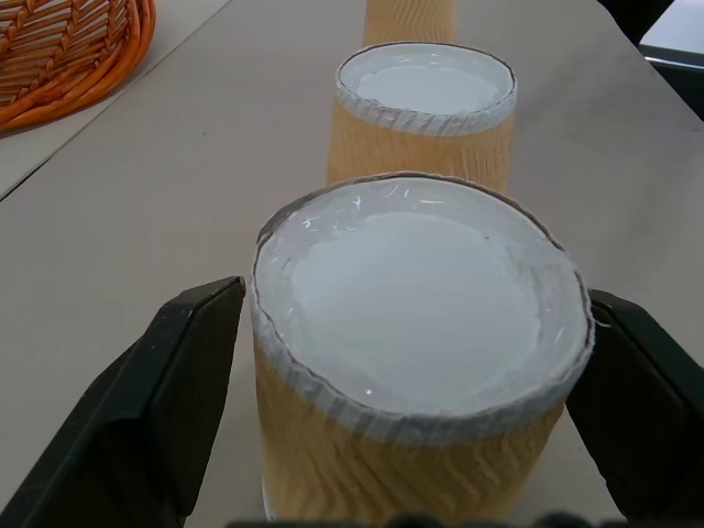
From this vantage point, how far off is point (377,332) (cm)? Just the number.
6.6
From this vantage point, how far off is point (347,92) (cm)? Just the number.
11.3
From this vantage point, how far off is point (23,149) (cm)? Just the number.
23.8
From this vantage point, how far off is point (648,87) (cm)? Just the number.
29.8
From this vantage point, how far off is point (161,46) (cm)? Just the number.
34.5
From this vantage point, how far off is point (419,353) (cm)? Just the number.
6.5
